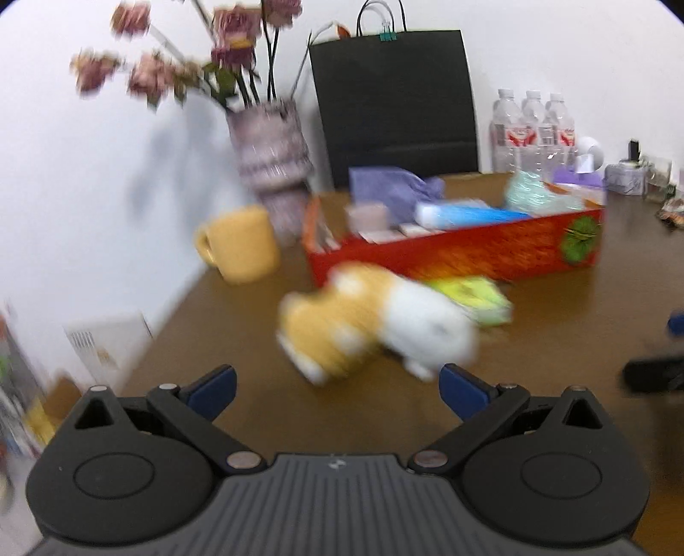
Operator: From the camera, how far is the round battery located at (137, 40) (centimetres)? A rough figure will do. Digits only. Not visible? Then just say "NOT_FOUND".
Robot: NOT_FOUND
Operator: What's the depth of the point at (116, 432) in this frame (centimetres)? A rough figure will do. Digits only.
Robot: 6
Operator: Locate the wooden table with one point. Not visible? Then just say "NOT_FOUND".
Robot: (556, 342)
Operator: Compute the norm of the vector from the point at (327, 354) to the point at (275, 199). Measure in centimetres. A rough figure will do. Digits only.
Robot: 38
